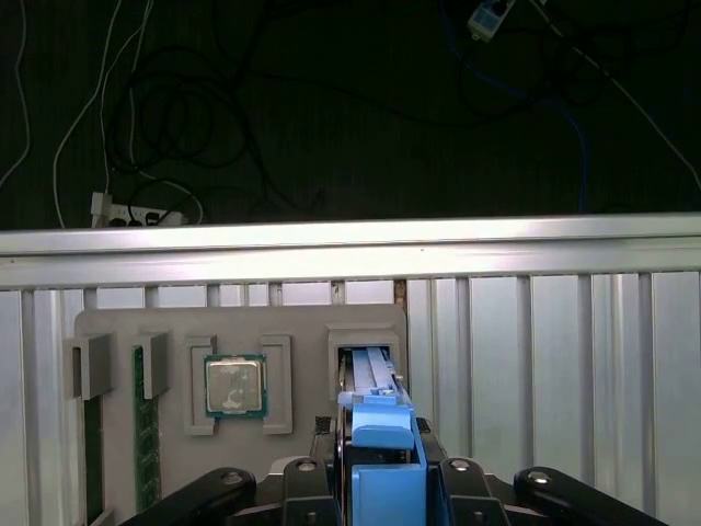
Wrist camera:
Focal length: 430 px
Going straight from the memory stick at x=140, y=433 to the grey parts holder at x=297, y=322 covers 4.3 inches.
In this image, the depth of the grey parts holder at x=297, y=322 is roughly 10.6 inches.
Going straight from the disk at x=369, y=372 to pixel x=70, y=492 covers 9.0 inches.
